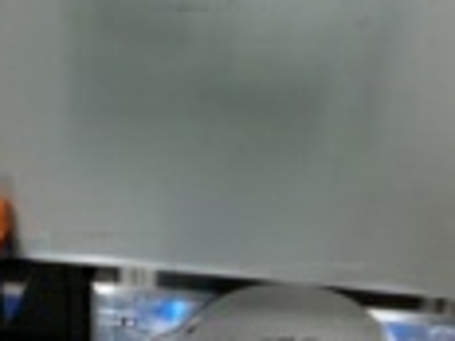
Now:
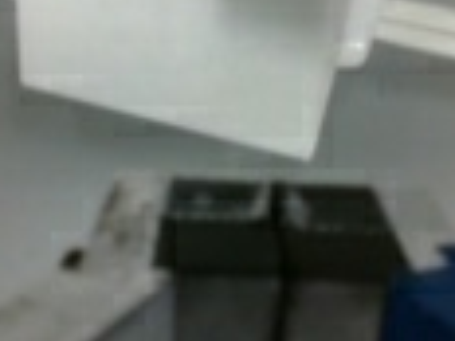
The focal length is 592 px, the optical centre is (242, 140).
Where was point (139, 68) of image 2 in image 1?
out of view
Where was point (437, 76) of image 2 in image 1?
out of view
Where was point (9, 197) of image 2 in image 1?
[56, 70]
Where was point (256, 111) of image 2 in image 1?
out of view
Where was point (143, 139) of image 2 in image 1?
[135, 24]
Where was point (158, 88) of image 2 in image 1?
out of view
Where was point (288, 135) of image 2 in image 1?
out of view
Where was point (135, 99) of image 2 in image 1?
out of view
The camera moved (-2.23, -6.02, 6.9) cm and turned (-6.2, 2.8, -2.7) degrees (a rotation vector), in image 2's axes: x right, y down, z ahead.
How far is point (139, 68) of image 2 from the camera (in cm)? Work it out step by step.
Same point in image 1: out of view, so can't triangulate
Estimated depth ≈ 8.2 cm
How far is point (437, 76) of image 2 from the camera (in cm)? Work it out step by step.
Same point in image 1: out of view, so can't triangulate
Estimated depth ≈ 11.2 cm
